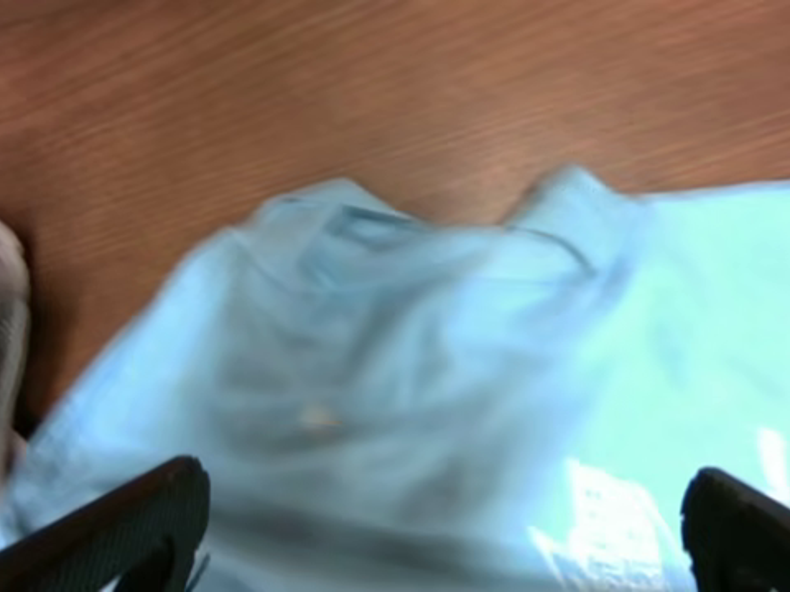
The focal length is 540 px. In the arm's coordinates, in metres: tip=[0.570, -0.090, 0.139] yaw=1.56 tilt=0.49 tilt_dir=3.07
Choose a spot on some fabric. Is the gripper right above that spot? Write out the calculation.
Fabric: pixel (453, 395)
Spot straight below the gripper: (436, 384)
Offset right in the image ≈ 0.007 m
Offset up in the image ≈ -0.005 m
Image right, in the arm's axes = (cos(yaw), sin(yaw)) = (cos(1.56), sin(1.56)) = (0.011, 1.000)
Image up, in the arm's axes = (-sin(yaw), cos(yaw)) = (-1.000, 0.011)
Move = offset right × image right + offset up × image up = 0.007 × (0.011, 1.000) + (-0.005) × (-1.000, 0.011) = (0.005, 0.007) m
Goal = tip + move = (0.570, -0.090) + (0.005, 0.007) = (0.575, -0.083) m
Length of the move = √(0.005² + 0.007²) = 0.009 m
Lined up (within 0.02 m)? 0.009 < 0.02, so yes
